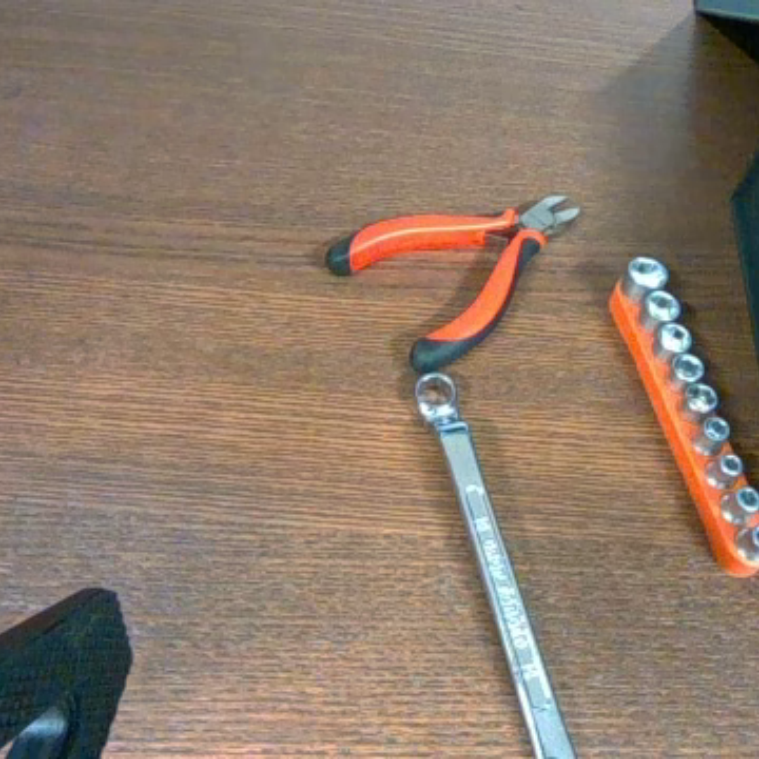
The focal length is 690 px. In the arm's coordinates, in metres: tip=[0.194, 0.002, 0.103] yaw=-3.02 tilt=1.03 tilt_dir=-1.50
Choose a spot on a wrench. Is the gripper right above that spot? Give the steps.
Wrench: at (490, 559)
Where the gripper would land: (410, 723)
Error right in the image ≈ 0.023 m
Error up in the image ≈ 0.046 m
Image right, in the arm's axes = (cos(yaw), sin(yaw)) = (cos(-3.02), sin(-3.02)) = (-0.993, -0.121)
Image up, in the arm's axes = (-sin(yaw), cos(yaw)) = (0.121, -0.993)
Move = error right × image right + error up × image up = 0.023 × (-0.993, -0.121) + 0.046 × (0.121, -0.993) = (-0.017, -0.048) m
Target = tip + move = (0.194, 0.002) + (-0.017, -0.048) = (0.177, -0.046) m
Distance to move = √((-0.017)² + (-0.048)²) = 0.051 m
Lined up (within 0.02 m)? 0.051 ≥ 0.02, so no
